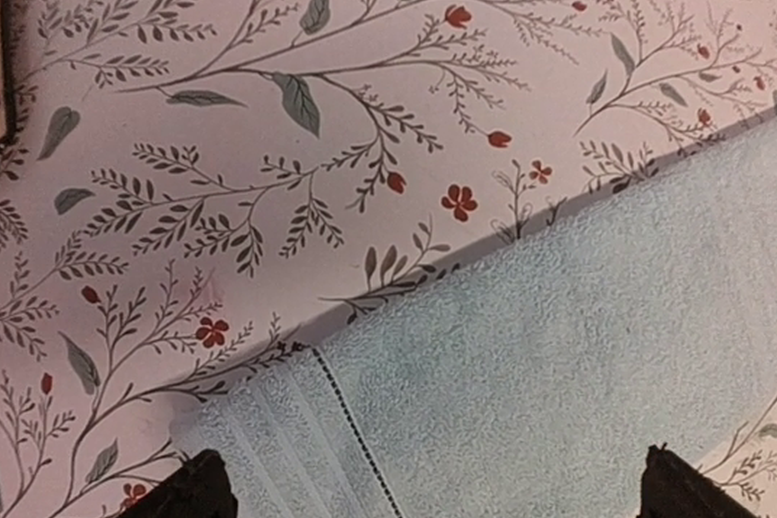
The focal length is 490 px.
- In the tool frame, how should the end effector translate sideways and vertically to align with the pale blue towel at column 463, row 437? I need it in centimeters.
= 1.2 right; 8.7 down
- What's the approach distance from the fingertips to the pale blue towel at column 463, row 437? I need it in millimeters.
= 89
